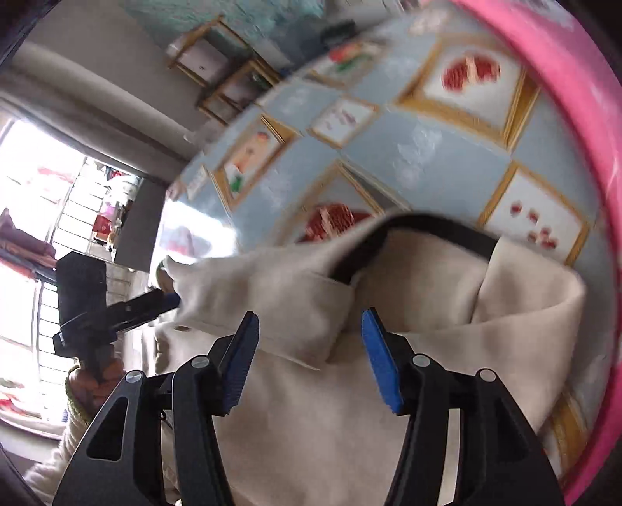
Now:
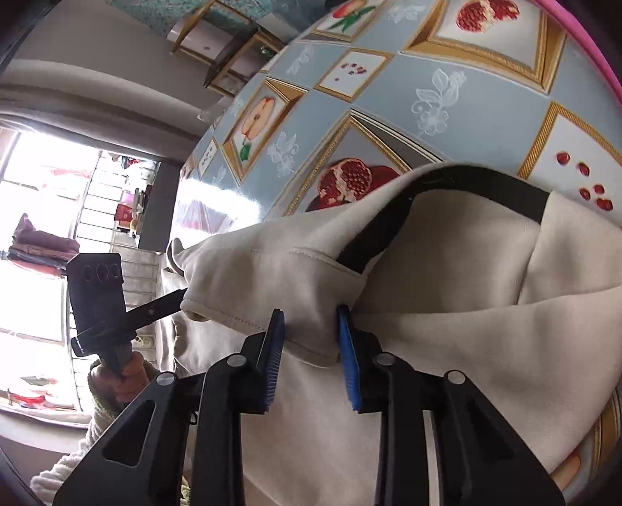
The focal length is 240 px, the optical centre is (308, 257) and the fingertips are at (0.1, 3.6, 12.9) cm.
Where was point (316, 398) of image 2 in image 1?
[303, 405]
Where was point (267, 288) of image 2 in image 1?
[263, 304]
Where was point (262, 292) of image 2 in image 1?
[258, 307]
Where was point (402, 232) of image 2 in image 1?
[380, 258]
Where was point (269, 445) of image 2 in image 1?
[255, 454]
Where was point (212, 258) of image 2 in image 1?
[208, 277]
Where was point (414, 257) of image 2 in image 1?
[386, 287]
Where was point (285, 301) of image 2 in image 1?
[280, 314]
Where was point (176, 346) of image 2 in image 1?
[157, 363]
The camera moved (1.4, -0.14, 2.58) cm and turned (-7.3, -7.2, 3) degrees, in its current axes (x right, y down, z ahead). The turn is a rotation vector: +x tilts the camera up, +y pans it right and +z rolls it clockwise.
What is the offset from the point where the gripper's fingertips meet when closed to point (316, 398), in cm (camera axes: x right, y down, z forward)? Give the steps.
In image 1: (303, 405)
Lens distortion: too large to triangulate
Estimated depth ≈ 12.4 cm
Right of the camera ≈ 0.5 cm
Down from the camera ≈ 8.3 cm
Offset = (right, down, depth) - fingertips = (0.5, 8.3, 12.4) - (0.1, 3.6, 12.9) = (0.4, 4.7, -0.5) cm
Would the fingertips close on that exact spot? no
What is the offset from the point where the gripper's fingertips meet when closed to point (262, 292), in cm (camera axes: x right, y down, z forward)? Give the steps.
In image 1: (258, 307)
Lens distortion: small
With the camera's turn undone = (258, 307) rotated by (7.3, 7.2, -3) degrees = (291, 277)
Shift in x = 291 - 262 = 29 px
Pixels from centre = 291 - 308 = -17 px
Depth = (focal length * move right - pixels from centre * move ahead) / shift = (240 * 1.4 - (-17) * 2.58) / 29 = (336 - (-43.86)) / 29 = 379.86 / 29 = 13.1 cm
Right of the camera = (x - centre x) * depth / focal length = (262 - 308) * 13.1 / 240 = -2.5 cm
Down from the camera = (y - centre y) * depth / focal length = (292 - 257) * 13.1 / 240 = 1.9 cm
Offset = (right, down, depth) - fingertips = (-2.5, 1.9, 13.1) - (0.1, 3.6, 12.9) = (-2.6, -1.7, 0.2) cm
Would the fingertips close on that exact spot? maybe
